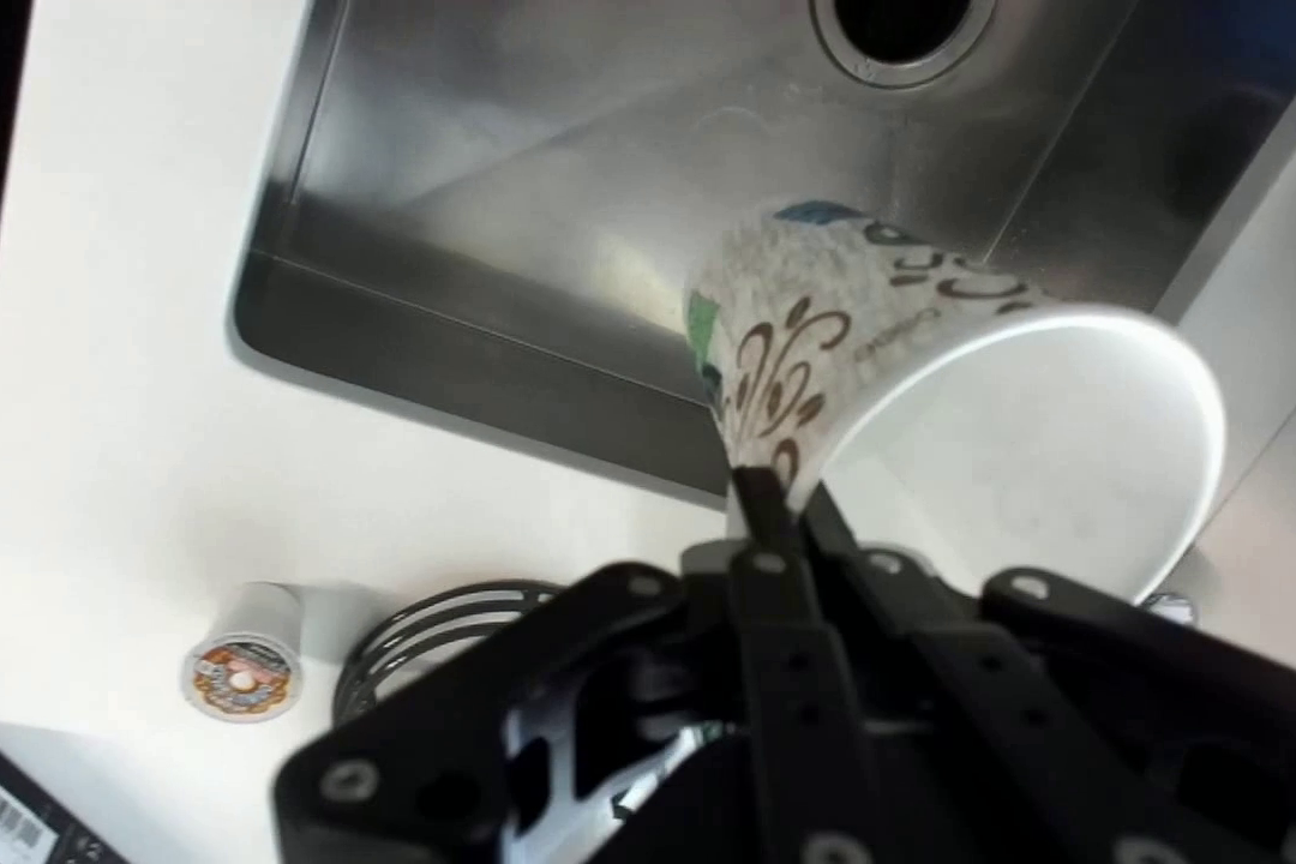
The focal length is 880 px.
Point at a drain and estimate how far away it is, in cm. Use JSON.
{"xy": [898, 40], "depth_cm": 51.6}
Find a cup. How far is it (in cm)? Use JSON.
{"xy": [999, 415], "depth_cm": 19.8}
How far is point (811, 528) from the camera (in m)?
0.147
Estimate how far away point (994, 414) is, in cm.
19.9
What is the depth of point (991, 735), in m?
0.086
